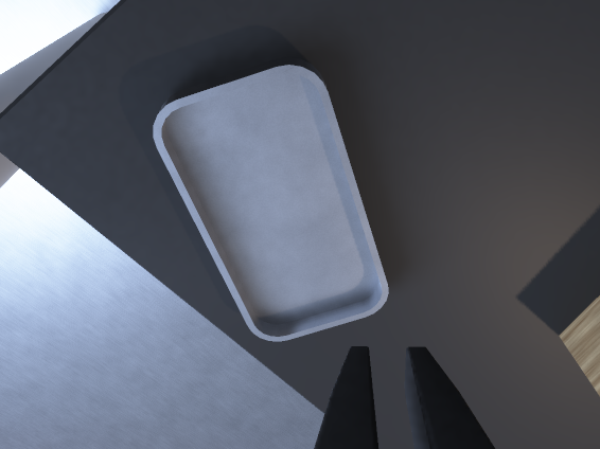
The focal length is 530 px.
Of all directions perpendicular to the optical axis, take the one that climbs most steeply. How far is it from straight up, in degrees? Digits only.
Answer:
59
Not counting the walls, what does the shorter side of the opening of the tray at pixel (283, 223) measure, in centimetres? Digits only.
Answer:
8.5
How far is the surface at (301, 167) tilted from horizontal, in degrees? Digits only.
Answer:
0
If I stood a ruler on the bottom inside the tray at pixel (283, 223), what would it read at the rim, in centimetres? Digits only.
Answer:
1.2
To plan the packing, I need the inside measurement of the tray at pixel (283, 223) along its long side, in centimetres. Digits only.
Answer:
16.3
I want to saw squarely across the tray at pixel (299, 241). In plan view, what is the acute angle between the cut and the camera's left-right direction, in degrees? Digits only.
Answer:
14
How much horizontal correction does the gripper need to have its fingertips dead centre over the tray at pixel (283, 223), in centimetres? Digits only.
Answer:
7.5
